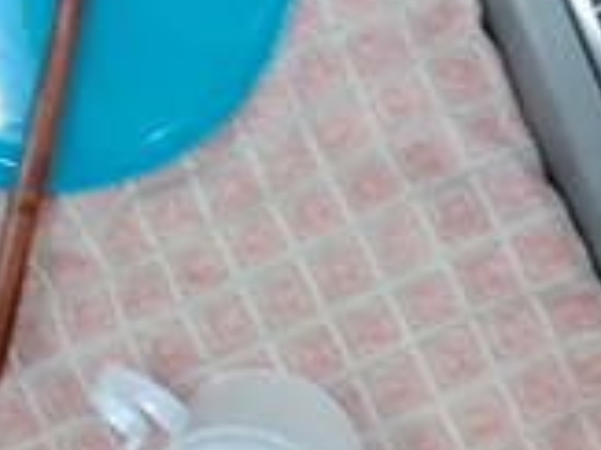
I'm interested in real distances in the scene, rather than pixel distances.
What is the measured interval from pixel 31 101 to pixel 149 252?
0.217 feet

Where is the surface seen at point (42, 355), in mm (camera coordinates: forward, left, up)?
(398, 93, -47)

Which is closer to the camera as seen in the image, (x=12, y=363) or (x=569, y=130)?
(x=569, y=130)

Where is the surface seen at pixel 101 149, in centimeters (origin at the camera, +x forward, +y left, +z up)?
(38.7, 6.9, 2.6)

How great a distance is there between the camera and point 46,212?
0.393m

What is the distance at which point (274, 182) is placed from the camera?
1.291ft

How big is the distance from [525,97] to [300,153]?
7.7 cm

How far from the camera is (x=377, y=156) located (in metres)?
0.392

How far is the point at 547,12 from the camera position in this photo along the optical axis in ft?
1.195

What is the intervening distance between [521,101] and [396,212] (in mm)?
56

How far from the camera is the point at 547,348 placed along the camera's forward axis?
1.286ft

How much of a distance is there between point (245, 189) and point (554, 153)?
104 millimetres

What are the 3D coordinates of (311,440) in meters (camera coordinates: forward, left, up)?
(0.337, -0.003, -0.065)

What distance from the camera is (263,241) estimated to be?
1.288 feet

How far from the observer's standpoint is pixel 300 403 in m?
0.367

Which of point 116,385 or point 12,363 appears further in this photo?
point 12,363

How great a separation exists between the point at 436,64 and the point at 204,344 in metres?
0.125

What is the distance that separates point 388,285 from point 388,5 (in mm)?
95

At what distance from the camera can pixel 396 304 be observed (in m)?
0.392

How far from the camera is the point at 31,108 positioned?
0.378 metres
